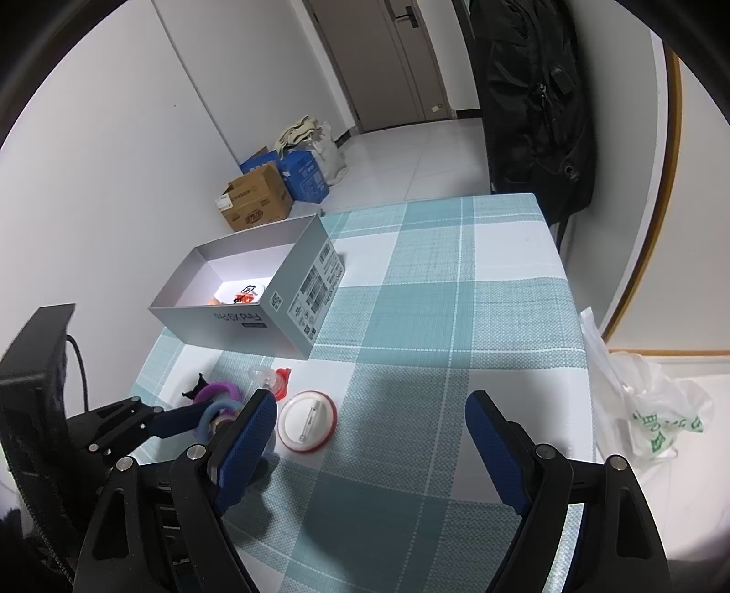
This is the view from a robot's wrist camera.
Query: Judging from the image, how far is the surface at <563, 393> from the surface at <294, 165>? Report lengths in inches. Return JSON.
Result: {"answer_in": 52.8}
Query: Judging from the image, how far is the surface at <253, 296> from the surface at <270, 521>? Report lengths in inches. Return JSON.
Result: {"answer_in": 8.1}
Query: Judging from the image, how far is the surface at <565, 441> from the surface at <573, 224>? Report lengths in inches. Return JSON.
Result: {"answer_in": 20.1}
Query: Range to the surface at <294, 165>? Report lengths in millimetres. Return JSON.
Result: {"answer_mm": 1137}
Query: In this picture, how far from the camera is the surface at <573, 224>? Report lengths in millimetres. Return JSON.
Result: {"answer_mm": 435}
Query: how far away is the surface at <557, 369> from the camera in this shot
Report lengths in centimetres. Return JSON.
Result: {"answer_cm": 13.2}
